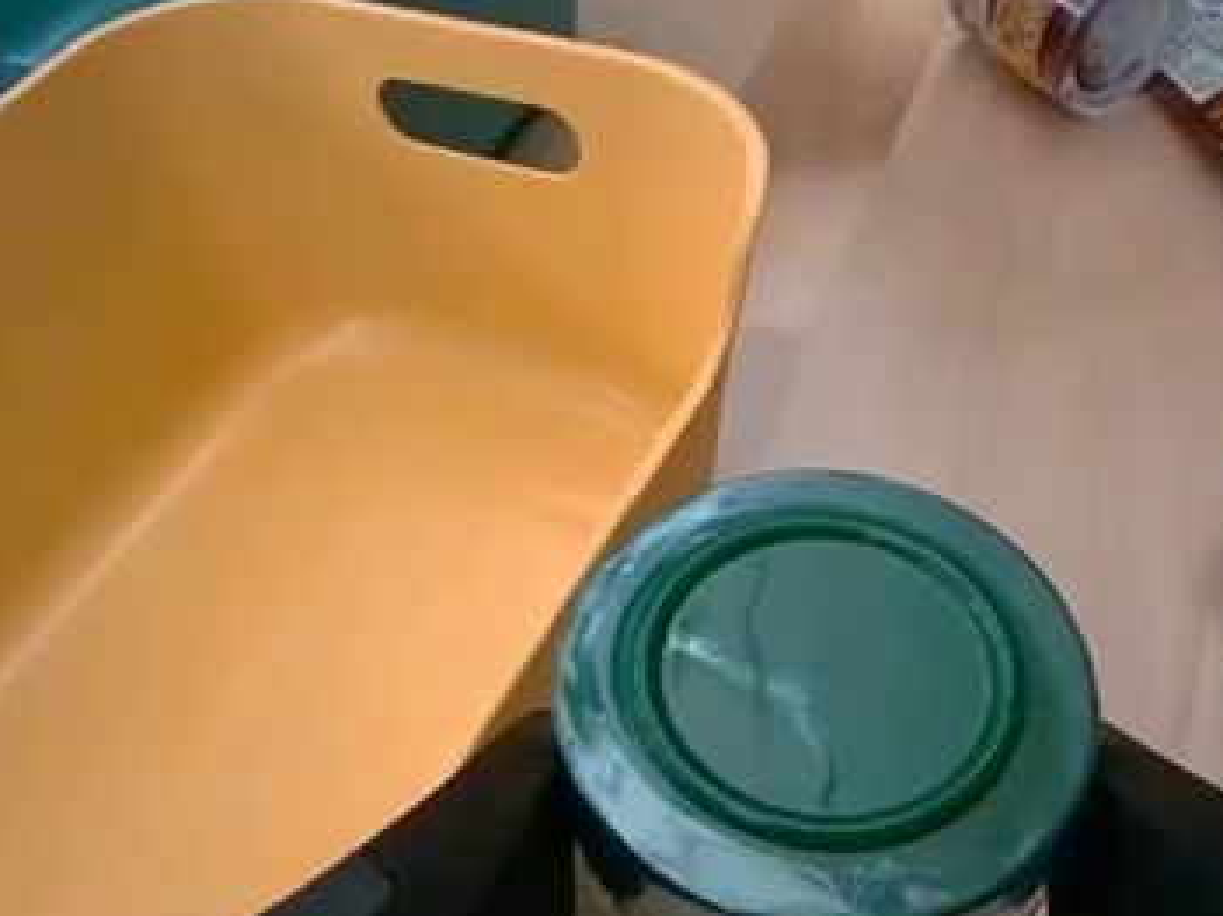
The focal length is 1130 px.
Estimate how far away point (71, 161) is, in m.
0.221
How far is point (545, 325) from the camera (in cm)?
25.0
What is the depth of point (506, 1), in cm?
29.0
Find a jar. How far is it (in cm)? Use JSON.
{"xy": [827, 687], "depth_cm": 9.6}
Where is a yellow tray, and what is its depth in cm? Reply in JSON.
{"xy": [85, 527], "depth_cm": 24.4}
